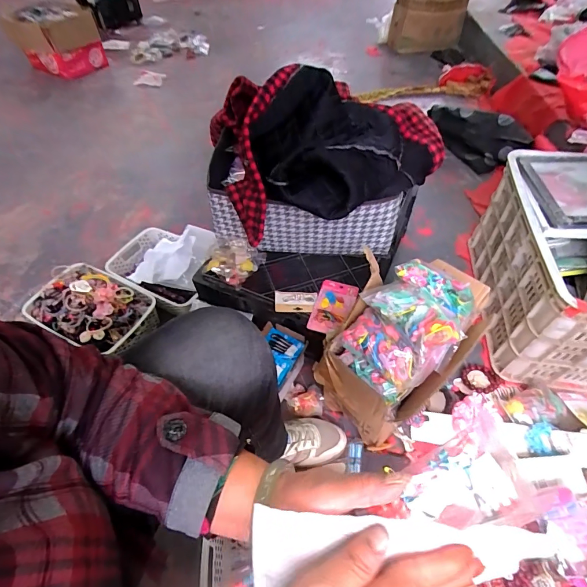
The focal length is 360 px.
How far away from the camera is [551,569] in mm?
615

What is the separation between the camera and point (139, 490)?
0.28 meters

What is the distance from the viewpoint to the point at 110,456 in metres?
0.29

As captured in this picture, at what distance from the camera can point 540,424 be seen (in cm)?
73.6

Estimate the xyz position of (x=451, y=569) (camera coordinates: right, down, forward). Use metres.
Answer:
(0.103, 0.181, 0.235)

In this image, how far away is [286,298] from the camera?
2.554ft

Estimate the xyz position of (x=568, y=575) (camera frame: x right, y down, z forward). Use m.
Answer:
(0.460, 0.471, 0.599)

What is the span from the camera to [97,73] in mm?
2107

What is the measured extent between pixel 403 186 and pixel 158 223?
0.83m

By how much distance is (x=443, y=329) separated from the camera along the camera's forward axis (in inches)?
22.12

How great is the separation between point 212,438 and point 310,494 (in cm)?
8.9

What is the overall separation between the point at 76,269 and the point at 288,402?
664 mm

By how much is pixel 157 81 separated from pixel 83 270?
1578mm

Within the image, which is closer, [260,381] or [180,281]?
[260,381]

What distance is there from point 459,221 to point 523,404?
0.66 m

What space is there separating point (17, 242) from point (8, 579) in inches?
53.79

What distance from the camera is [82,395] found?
29.0 cm

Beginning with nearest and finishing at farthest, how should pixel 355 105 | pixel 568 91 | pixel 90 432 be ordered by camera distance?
1. pixel 90 432
2. pixel 355 105
3. pixel 568 91

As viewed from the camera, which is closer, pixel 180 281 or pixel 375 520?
pixel 375 520

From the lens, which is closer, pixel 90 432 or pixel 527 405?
pixel 90 432

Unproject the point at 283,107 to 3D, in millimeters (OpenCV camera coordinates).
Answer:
(-18, -326, 630)

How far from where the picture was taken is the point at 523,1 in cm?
192.7

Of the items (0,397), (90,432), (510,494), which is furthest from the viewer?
(90,432)
